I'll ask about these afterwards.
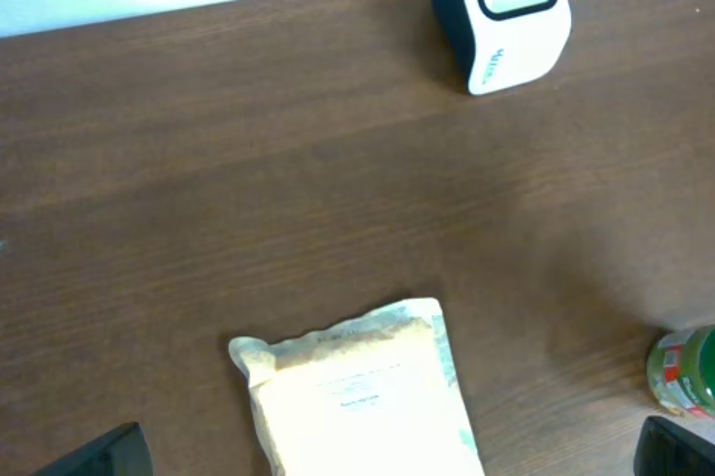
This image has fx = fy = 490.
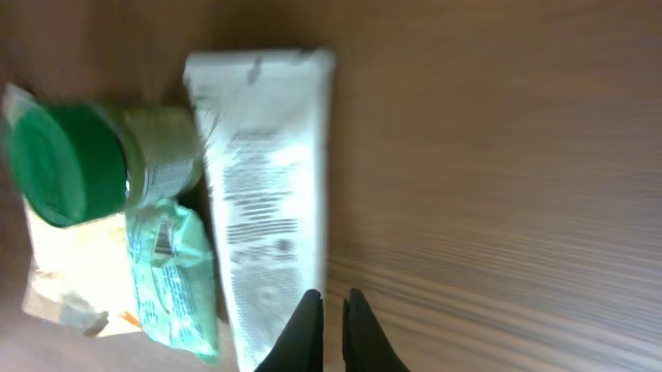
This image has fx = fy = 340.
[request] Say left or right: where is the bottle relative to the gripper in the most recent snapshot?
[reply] left
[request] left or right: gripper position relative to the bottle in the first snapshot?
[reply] left
